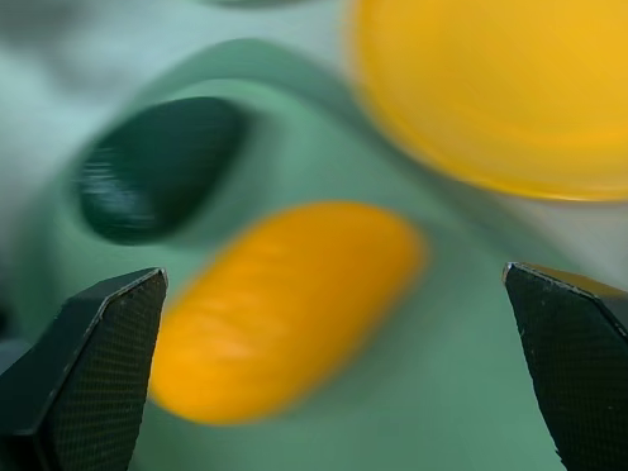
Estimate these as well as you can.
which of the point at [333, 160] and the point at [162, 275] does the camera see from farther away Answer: The point at [333, 160]
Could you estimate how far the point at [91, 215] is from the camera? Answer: About 22.0 cm
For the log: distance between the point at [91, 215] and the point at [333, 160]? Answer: About 11.4 cm
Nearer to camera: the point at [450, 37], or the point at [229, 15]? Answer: The point at [450, 37]
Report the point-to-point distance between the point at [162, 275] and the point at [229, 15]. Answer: About 23.6 cm
